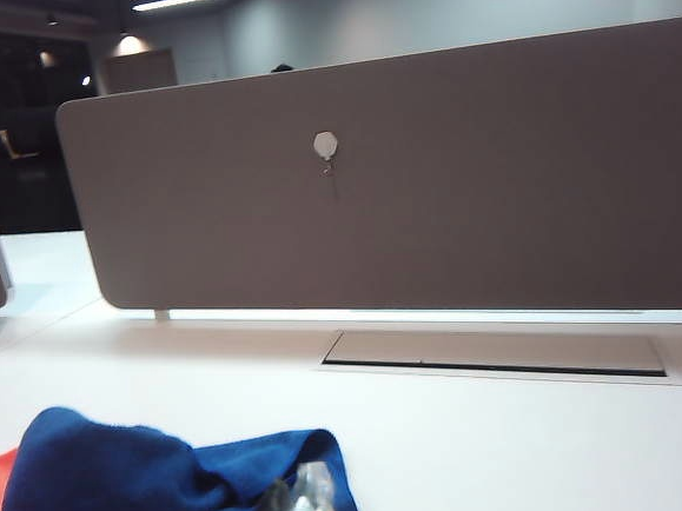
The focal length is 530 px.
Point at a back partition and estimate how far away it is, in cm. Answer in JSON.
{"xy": [431, 176], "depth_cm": 66.5}
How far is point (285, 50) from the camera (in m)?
3.649
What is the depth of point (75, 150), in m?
0.795
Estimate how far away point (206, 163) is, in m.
0.744
